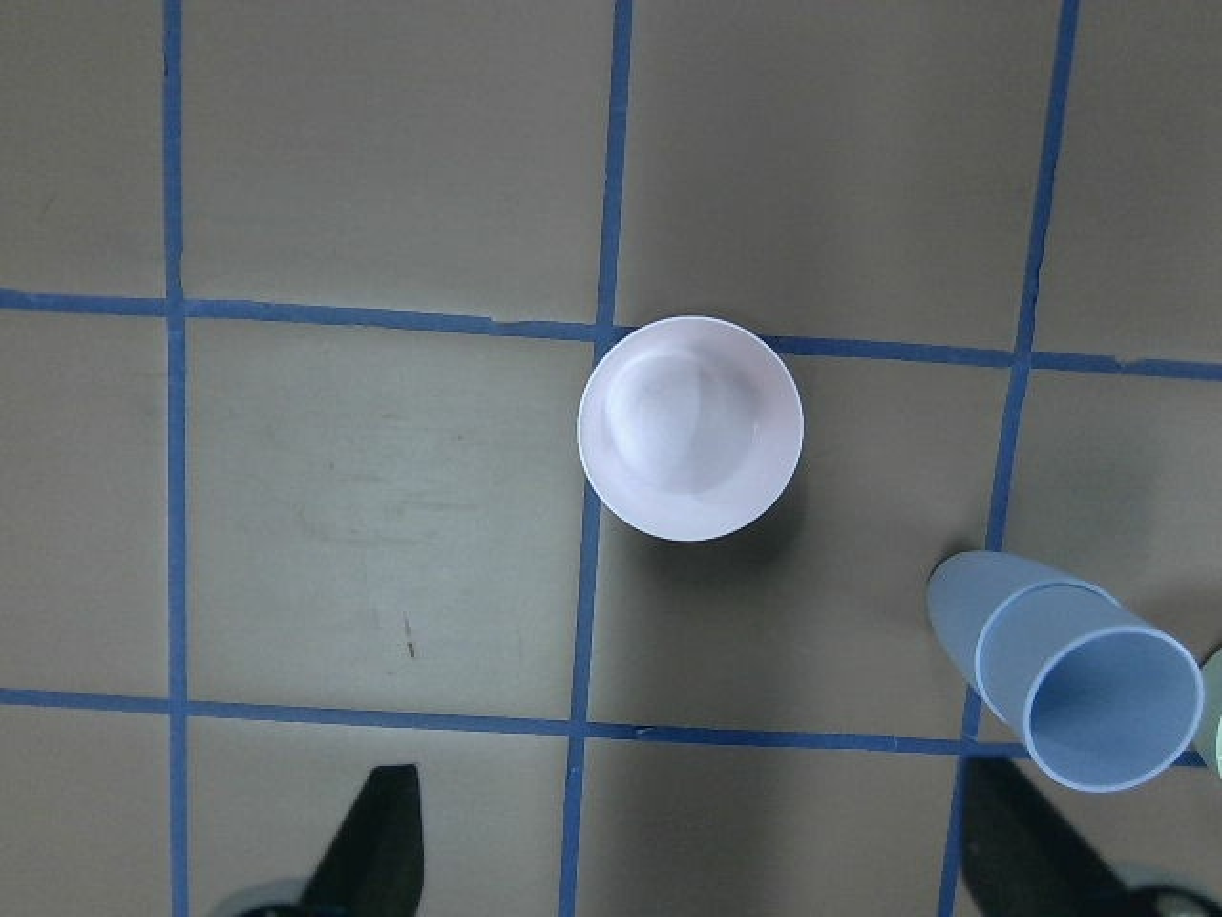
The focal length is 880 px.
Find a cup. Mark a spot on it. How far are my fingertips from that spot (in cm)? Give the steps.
Where the fingertips would meet: pixel (684, 779), depth: about 16.0 cm
Cup: pixel (1100, 692), depth: about 42.6 cm
Ahead = object depth - fingertip depth = 42.6 - 16.0 = 26.6 cm
Right of the fingertips: about 22.1 cm
Down from the fingertips: about 5.5 cm
Straight-line distance = sqrt(ahead^2 + right^2 + down^2) = sqrt(26.6^2 + 22.1^2 + 5.5^2) = 35.0 cm
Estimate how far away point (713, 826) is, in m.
0.547
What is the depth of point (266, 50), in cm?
47.4
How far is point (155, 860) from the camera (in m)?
0.545
